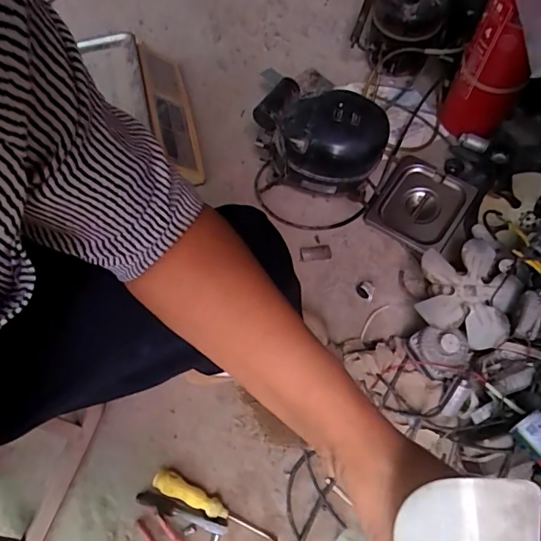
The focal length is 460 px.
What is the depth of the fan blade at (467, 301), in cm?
76.6
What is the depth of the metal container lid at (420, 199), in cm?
89.2
